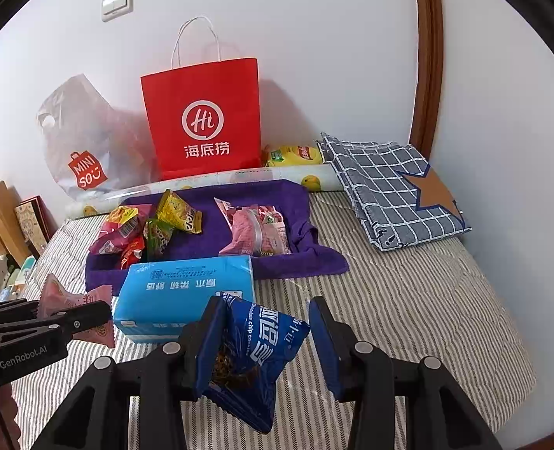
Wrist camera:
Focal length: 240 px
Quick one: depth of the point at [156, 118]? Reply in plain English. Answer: From where the picture was taken, the point at [156, 118] is about 0.405 m away.
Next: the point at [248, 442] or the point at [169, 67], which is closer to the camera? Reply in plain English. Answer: Between the point at [248, 442] and the point at [169, 67], the one more in the foreground is the point at [248, 442].
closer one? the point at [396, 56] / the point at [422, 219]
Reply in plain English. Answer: Of the two, the point at [396, 56] and the point at [422, 219], the one nearest the camera is the point at [422, 219].
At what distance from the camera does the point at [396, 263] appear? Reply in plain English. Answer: Looking through the camera, the point at [396, 263] is about 0.339 m away.
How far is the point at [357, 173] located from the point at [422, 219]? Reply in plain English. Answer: The estimated distance from the point at [422, 219] to the point at [357, 173] is 0.150 m.
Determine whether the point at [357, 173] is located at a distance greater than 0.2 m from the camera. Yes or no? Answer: Yes
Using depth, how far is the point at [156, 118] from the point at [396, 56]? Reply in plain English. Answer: The vector from the point at [156, 118] to the point at [396, 56] has a length of 0.618 m.
